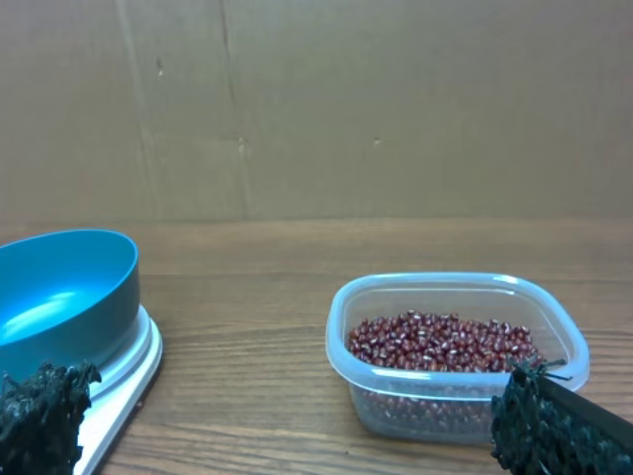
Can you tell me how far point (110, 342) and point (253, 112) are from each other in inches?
14.74

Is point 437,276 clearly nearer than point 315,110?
Yes

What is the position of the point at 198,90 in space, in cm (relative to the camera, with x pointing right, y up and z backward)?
(-16.1, 20.0, -57.4)

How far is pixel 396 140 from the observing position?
576 mm

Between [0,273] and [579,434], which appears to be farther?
[0,273]

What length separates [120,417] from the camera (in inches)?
11.79

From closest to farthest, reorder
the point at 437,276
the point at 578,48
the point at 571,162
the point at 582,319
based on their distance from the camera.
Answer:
the point at 437,276
the point at 582,319
the point at 578,48
the point at 571,162

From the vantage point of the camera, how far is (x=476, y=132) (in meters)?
0.561

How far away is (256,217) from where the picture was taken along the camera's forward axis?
2.108ft

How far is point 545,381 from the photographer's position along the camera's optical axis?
87mm

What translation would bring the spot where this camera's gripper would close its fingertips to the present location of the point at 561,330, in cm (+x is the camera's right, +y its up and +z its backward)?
(16.2, -2.6, -18.7)

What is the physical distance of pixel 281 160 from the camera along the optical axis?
0.602m

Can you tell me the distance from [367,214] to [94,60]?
43.6cm

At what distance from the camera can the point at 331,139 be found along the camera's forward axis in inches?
22.97

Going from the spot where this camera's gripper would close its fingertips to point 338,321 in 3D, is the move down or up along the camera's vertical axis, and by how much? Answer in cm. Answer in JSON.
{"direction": "down", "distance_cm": 2.4}

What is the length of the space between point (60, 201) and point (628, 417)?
746 millimetres

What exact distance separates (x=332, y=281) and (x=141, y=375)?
0.221 m

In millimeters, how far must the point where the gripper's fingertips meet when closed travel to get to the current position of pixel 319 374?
268

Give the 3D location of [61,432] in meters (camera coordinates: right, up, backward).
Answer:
(-0.052, -0.039, -0.084)

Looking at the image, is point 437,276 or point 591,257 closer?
point 437,276

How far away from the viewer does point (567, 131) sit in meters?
0.549

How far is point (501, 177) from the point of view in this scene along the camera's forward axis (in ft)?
1.911

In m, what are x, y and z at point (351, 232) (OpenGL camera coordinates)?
(0.047, 0.006, -0.585)

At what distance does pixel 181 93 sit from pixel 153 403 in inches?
16.32

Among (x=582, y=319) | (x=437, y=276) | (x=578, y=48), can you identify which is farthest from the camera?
(x=578, y=48)

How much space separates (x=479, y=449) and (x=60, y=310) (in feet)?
1.180

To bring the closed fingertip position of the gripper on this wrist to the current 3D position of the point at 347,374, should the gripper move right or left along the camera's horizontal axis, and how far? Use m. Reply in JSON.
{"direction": "right", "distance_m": 0.023}
